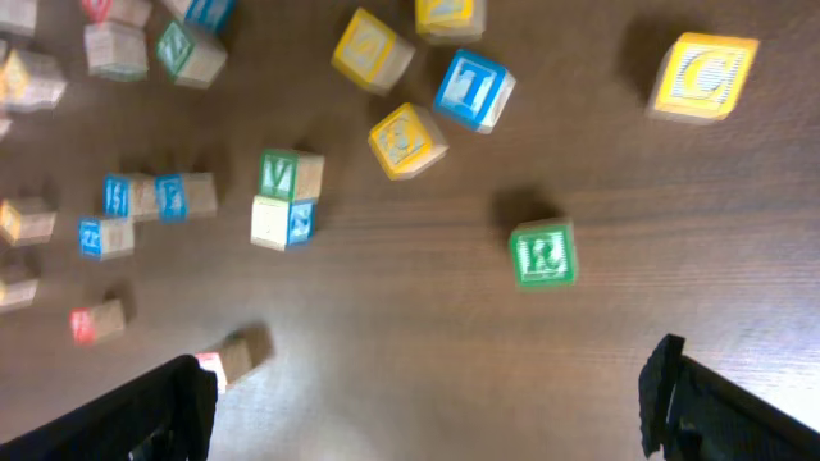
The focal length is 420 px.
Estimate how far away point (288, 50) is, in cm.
29.5
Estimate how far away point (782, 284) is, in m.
0.21
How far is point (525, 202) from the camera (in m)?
0.25
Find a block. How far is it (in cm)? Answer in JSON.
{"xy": [707, 62], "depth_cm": 18.0}
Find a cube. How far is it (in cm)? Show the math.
Pixel: (479, 83)
Endpoints: (460, 121), (489, 60)
Size in pixels = sqrt((489 - 460)**2 + (121 - 60)**2) = 68 px
True size ~ 3.4 cm
Distance = focal length * true size / size in pixels = 420 * 3.4 / 68 = 21.0 cm
